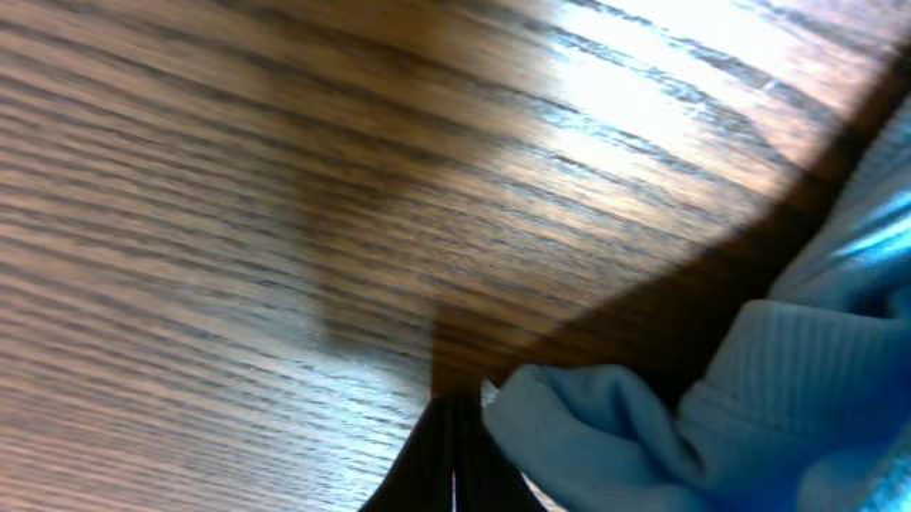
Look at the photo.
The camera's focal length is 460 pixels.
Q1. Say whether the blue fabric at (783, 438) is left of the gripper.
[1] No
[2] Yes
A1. 1

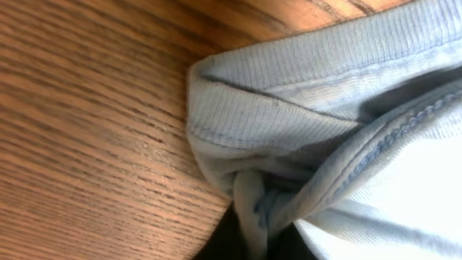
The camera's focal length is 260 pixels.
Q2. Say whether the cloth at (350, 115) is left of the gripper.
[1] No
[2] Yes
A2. 1

